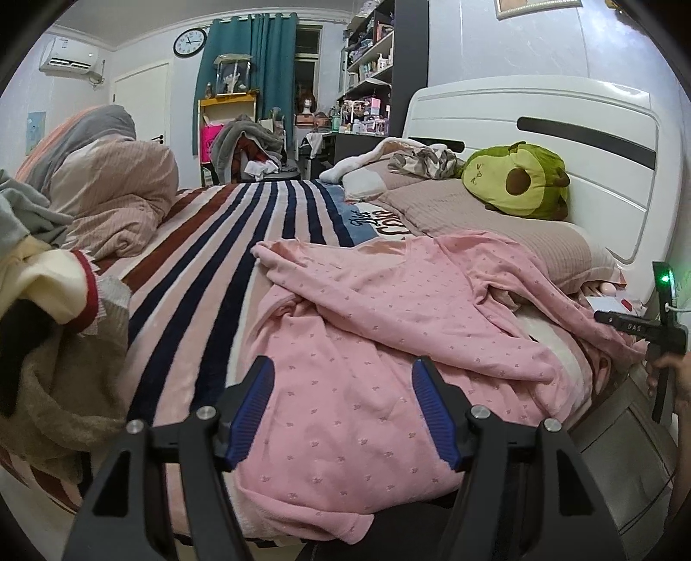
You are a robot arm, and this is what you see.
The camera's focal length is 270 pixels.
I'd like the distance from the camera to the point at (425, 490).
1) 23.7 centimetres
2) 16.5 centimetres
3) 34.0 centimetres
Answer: 2
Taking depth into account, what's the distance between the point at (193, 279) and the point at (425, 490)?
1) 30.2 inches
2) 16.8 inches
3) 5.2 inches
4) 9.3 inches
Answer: 2
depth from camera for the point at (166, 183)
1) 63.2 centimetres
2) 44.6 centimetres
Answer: 1
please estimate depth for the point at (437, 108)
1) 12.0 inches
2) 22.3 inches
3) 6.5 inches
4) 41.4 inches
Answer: 4
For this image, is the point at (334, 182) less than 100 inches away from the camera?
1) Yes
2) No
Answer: 1
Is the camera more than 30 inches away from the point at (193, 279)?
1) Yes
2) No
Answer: 2
